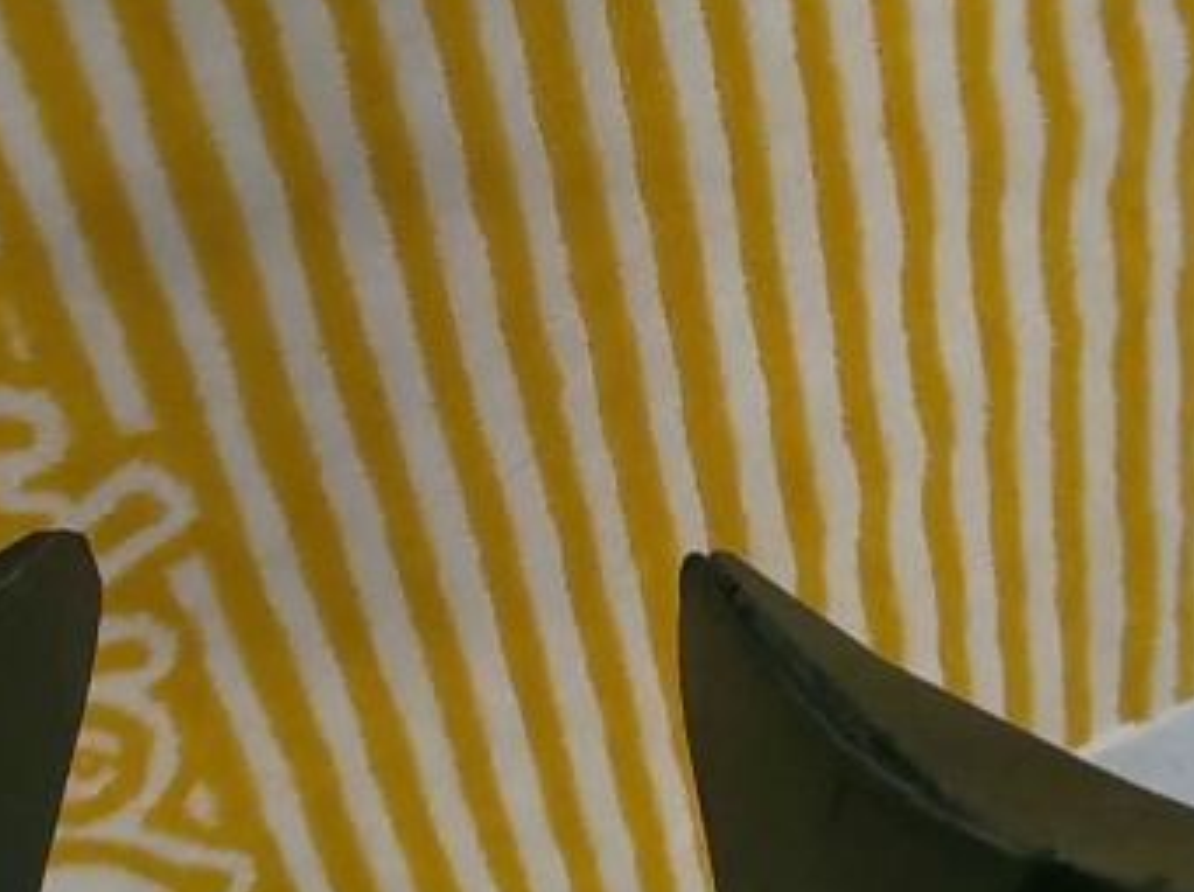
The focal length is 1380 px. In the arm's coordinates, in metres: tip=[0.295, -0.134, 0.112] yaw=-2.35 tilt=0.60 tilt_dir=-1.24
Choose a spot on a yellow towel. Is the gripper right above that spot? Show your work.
Yellow towel: pixel (407, 96)
Where the gripper would land: (244, 329)
Offset right in the image ≈ 0.029 m
Offset up in the image ≈ 0.038 m
Image right, in the arm's axes = (cos(yaw), sin(yaw)) = (cos(-2.35), sin(-2.35)) = (-0.703, -0.711)
Image up, in the arm's axes = (-sin(yaw), cos(yaw)) = (0.711, -0.703)
Move = offset right * image right + offset up * image up = 0.029 * (-0.703, -0.711) + 0.038 * (0.711, -0.703) = (0.007, -0.047) m
Target = tip + move = (0.295, -0.134) + (0.007, -0.047) = (0.302, -0.181) m
Length of the move = sqrt(0.007^2 + (-0.047)^2) = 0.048 m
Lined up (within 0.02 m)? 0.048 >= 0.02, so no
